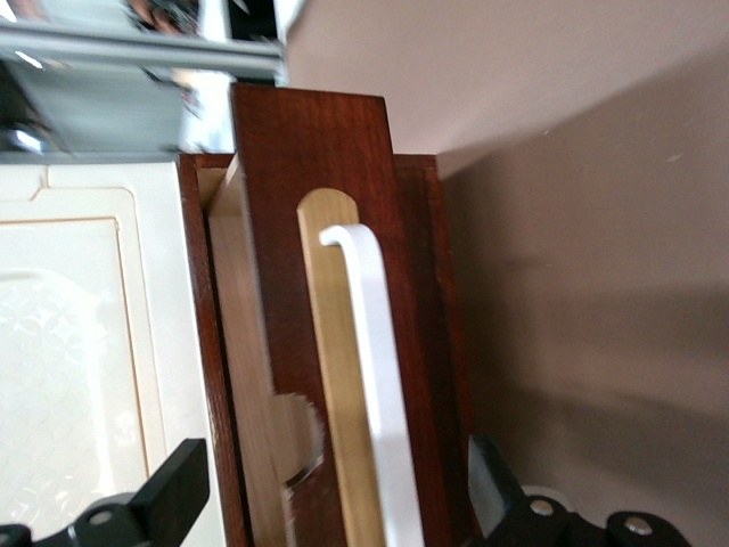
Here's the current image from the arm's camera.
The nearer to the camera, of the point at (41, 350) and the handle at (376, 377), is the handle at (376, 377).
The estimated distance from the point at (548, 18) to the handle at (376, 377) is 222 millimeters.
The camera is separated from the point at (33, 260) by 263 millimeters.
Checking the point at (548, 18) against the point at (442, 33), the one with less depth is the point at (548, 18).
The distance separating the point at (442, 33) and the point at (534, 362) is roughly 254 millimeters.
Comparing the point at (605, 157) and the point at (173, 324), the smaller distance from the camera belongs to the point at (605, 157).
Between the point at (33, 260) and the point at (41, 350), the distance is 54 millimeters.
